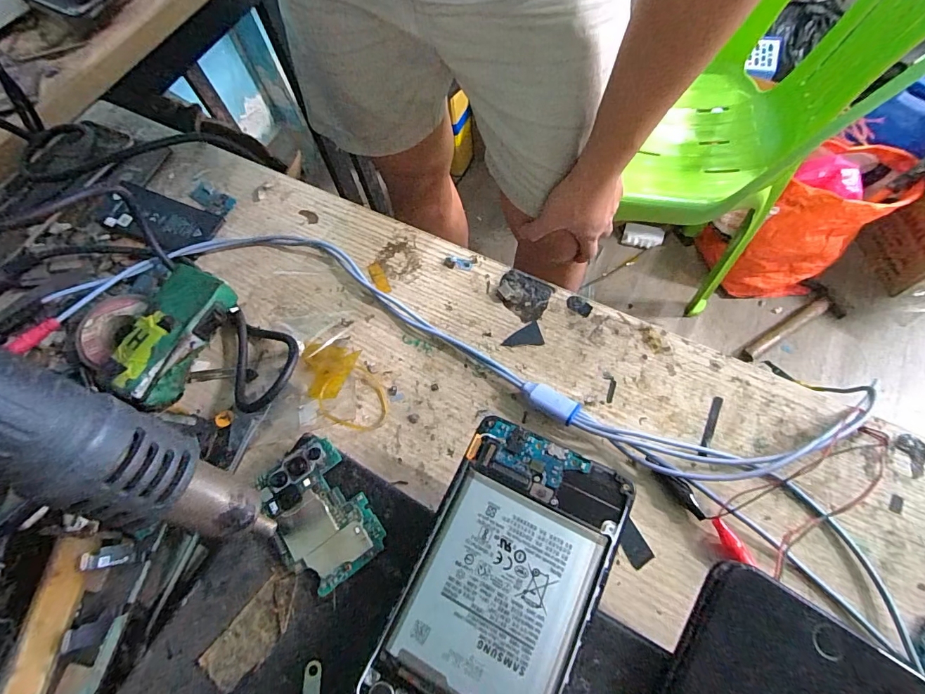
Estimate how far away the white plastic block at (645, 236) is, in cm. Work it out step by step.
Opposite edges: (621, 234), (664, 240)
True span ~ 11.5 cm
Span in pixels = sqrt((664 - 621)**2 + (240 - 234)**2) = 43 px
Focal length ~ 440 px
Depth = focal length * true span / span in pixels = 440 * 11.5 / 43 = 117.7 cm
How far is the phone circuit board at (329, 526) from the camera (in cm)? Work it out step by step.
Opposite edges: (283, 457), (352, 576)
True span ~ 6.7 cm
Span in pixels = sqrt((352 - 283)**2 + (576 - 457)**2) = 138 px
Depth = focal length * true span / span in pixels = 440 * 6.7 / 138 = 21.4 cm
